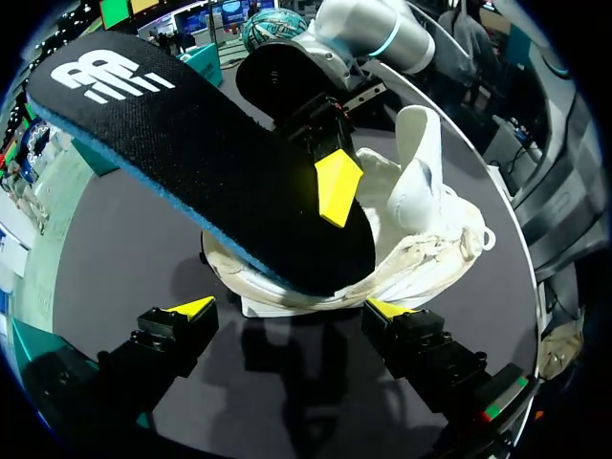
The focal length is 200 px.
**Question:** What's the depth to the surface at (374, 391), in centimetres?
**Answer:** It's 13.8 centimetres away.

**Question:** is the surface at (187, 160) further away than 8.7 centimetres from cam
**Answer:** Nope

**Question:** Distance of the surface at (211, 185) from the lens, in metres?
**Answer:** Roughly 0.067 metres.

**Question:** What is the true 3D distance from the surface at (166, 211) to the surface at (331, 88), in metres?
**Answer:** It comes to 0.254 metres.

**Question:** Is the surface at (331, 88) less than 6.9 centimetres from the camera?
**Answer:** Nope

